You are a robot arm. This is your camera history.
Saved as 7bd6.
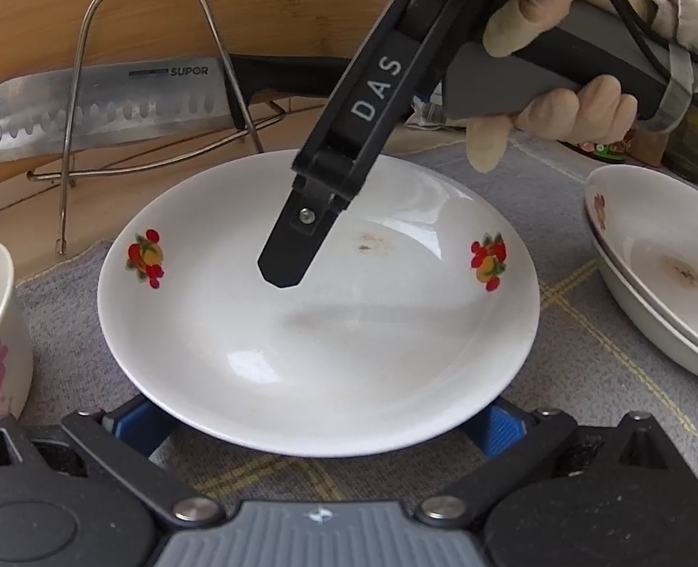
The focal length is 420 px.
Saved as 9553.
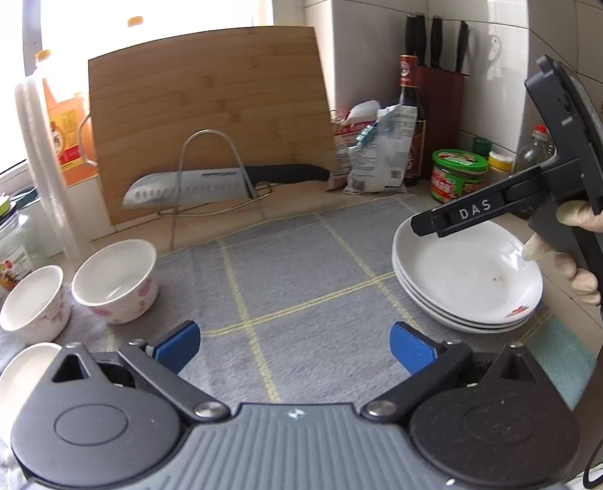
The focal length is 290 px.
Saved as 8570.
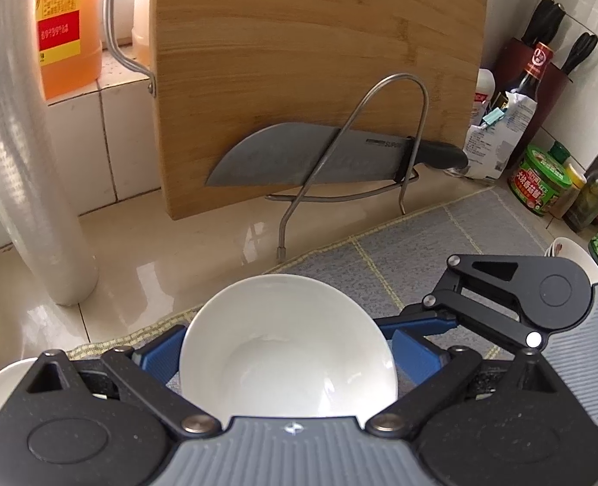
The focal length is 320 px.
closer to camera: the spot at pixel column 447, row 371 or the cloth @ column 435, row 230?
spot at pixel column 447, row 371
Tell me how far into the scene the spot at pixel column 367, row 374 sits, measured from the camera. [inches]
6.1
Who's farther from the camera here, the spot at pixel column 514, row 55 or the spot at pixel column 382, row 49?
spot at pixel column 514, row 55
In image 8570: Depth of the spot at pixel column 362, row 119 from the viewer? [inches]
8.8
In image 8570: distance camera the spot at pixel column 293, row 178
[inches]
8.6
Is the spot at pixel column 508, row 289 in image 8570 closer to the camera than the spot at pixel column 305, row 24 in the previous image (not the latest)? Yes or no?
Yes.
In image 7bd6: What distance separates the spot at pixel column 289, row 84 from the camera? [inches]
9.4
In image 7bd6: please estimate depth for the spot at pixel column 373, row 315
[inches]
6.8
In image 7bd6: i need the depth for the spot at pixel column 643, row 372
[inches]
6.4
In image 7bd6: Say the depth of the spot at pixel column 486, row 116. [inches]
6.4
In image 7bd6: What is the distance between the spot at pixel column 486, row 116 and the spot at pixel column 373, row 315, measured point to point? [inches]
3.9
